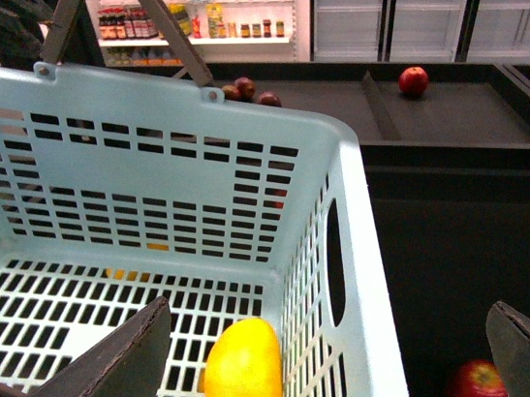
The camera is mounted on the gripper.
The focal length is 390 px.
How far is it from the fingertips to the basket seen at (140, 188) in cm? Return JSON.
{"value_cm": 31.6}
